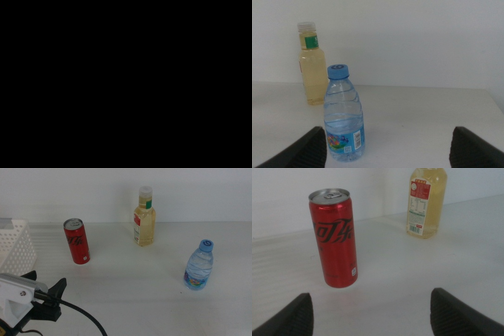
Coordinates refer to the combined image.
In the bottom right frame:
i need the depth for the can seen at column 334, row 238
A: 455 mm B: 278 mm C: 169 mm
B: 278 mm
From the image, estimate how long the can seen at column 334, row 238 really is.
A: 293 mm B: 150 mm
B: 150 mm
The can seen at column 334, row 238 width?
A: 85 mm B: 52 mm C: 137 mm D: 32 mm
B: 52 mm
